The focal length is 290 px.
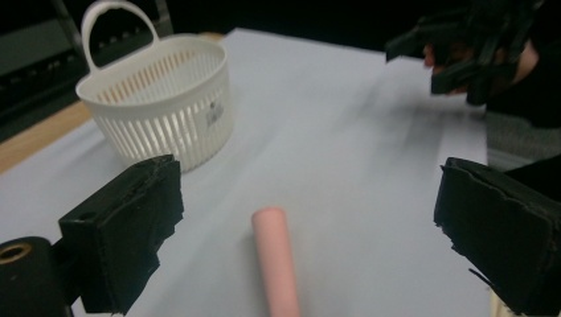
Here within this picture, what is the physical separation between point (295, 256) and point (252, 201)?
0.246ft

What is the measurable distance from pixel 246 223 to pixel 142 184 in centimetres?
21.3

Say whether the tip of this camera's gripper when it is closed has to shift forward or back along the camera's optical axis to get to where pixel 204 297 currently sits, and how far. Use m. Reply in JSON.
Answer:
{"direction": "forward", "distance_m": 0.114}

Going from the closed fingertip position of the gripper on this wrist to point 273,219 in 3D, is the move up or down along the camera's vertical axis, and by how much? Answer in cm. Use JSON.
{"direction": "down", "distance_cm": 4.3}

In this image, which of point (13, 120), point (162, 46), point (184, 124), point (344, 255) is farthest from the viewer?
point (13, 120)

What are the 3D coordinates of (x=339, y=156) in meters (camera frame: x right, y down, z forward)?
(0.070, -0.003, 0.345)

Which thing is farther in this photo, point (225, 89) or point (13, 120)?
point (13, 120)

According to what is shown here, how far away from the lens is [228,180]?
0.32 m

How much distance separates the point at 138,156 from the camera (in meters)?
0.30

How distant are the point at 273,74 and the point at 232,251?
0.33 meters

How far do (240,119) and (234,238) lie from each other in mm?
189

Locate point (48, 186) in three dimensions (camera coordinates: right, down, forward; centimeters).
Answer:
(-25.8, 3.1, 31.6)

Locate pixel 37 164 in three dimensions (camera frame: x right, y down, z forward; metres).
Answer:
(-0.293, 0.007, 0.344)

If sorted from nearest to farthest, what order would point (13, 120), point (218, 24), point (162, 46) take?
point (162, 46) < point (218, 24) < point (13, 120)

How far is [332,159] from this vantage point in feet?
1.12

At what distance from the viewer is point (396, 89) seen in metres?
0.45

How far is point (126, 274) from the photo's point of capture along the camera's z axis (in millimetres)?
65

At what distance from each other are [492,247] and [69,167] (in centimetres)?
40.5

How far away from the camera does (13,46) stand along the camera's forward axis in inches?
54.20

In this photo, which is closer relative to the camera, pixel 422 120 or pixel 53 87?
pixel 422 120

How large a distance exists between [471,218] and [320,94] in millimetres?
389

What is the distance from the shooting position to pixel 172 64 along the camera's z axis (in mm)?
369

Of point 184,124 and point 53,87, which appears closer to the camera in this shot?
point 184,124

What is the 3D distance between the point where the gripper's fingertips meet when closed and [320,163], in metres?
0.23

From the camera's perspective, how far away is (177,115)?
0.889 feet

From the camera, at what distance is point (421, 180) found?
0.32m

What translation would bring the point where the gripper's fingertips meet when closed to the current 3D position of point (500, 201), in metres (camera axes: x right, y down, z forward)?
(0.042, 0.003, -0.047)
